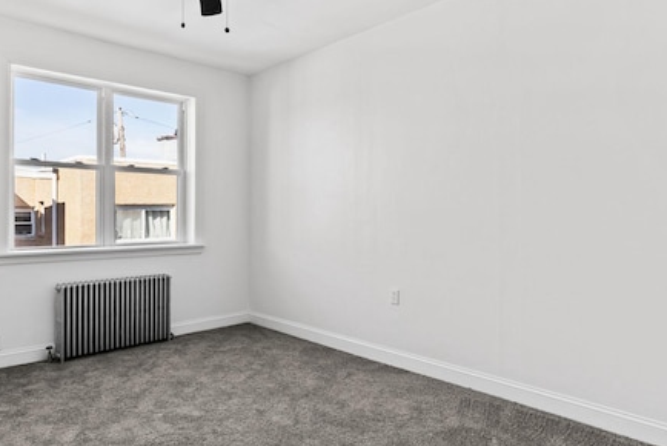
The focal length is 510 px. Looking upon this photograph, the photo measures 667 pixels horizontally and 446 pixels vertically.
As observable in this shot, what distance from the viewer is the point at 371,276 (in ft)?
13.5

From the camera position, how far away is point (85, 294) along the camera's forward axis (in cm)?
389

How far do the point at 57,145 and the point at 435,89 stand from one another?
3.01 m

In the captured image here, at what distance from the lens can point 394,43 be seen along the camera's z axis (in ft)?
12.8

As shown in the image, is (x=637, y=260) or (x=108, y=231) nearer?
(x=637, y=260)

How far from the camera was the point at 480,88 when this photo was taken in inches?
134

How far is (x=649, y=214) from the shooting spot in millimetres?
2787

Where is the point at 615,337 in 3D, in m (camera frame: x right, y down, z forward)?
(1.47, 0.60, 2.92)

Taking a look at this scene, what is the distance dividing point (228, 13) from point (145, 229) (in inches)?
83.6

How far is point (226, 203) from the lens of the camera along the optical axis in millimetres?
5079

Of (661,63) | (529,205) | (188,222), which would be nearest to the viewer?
(661,63)

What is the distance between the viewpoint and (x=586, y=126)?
9.75 ft

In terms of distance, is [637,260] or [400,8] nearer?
[637,260]

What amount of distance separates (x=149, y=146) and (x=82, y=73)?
0.91m

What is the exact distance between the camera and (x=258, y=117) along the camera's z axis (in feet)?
16.8

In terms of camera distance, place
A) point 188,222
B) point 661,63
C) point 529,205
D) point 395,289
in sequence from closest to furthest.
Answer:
point 661,63
point 529,205
point 395,289
point 188,222

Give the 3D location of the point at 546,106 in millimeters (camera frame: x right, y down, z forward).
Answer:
(1231, -685, 3120)

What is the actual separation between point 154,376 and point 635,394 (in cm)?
289

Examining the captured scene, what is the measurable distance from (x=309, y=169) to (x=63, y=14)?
7.65 ft

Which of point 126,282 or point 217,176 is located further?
point 217,176

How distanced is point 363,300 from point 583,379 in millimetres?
1632

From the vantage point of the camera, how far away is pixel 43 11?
343 cm

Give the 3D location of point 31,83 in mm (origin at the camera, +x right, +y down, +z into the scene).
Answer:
(-2415, -1112, 3780)
